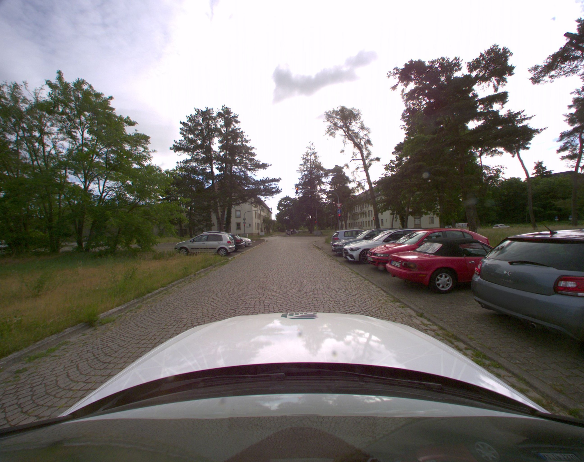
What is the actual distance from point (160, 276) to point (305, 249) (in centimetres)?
1135

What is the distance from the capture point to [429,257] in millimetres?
5205

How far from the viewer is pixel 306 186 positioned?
183 ft

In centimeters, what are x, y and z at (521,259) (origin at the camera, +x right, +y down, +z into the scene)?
(313, 41, 303)

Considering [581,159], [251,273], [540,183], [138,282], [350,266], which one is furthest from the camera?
[540,183]

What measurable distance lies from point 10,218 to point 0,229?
3.01ft

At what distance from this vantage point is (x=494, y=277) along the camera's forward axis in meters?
3.39

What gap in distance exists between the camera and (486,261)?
3.66 metres

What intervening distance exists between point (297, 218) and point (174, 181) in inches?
1754

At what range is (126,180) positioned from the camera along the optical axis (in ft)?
37.9

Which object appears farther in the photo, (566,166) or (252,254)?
(566,166)

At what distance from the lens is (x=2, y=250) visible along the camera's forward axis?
12386mm

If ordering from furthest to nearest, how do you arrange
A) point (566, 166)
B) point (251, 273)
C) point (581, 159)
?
1. point (566, 166)
2. point (581, 159)
3. point (251, 273)

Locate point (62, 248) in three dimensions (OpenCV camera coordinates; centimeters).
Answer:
(-1292, 104, 1206)

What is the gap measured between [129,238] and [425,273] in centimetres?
1721

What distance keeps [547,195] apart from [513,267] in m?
107

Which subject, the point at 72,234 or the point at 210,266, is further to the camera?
the point at 72,234

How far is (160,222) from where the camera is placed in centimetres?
1352

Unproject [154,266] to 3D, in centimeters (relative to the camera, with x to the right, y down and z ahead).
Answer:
(-652, 165, 1006)

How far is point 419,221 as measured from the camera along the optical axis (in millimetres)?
64322

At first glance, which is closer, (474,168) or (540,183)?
(474,168)

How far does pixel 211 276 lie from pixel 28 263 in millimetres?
8923

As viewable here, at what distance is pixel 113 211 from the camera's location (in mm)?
11532
